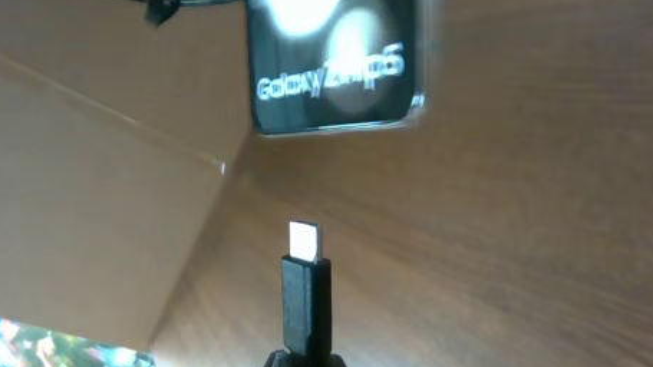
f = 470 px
1. Which one is farther, camera-wise: the surface at <327, 234> or the surface at <524, 281>?
The surface at <327, 234>.
2. Which one is closer up, the surface at <184, 197> or the surface at <23, 121>?
The surface at <23, 121>.
3. I need the actual distance from the surface at <184, 197> to the surface at <9, 164>, not the on-screen one.
28.6cm.
